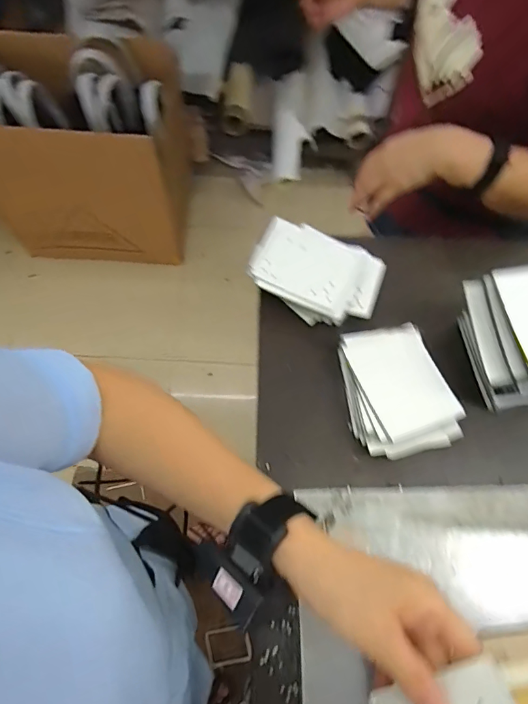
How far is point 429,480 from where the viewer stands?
1.441 feet

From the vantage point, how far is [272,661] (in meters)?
0.37

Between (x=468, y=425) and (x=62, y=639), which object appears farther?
(x=468, y=425)

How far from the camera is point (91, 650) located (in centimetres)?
24.3

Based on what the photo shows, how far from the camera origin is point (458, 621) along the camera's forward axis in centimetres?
26.8

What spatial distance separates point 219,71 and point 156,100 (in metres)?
0.62

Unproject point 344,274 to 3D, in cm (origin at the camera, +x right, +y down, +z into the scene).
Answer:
(8.8, -8.1, 51.5)

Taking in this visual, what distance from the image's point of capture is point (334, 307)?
1.635ft

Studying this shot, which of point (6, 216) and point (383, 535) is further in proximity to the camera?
point (6, 216)

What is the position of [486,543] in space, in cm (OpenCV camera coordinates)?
(20.3, 17.7, 40.2)

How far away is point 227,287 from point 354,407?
50.82 inches

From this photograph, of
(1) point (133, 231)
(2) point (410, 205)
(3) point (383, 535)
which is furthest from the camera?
(1) point (133, 231)

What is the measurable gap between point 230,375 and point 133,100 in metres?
0.86

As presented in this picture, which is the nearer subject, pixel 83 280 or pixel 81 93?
pixel 81 93

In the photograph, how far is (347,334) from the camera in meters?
0.50

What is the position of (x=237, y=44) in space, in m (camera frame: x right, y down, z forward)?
(-0.098, -1.057, 1.707)

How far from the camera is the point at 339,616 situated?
259mm

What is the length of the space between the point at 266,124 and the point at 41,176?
0.82 meters

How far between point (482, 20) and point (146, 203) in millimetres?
1053

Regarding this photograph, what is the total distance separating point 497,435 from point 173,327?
147.5cm

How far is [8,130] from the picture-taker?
1242mm

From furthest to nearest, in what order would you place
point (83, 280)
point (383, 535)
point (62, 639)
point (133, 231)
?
point (83, 280)
point (133, 231)
point (383, 535)
point (62, 639)

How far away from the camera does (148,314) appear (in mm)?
1788
